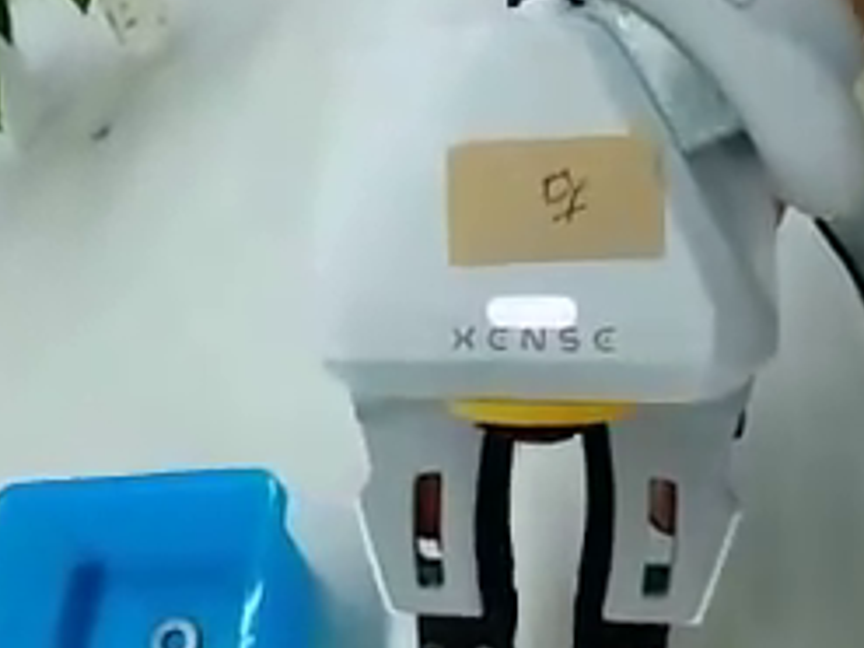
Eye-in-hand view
Query: Estimate the actual length of the tan label.
Result: roughly 1.0in
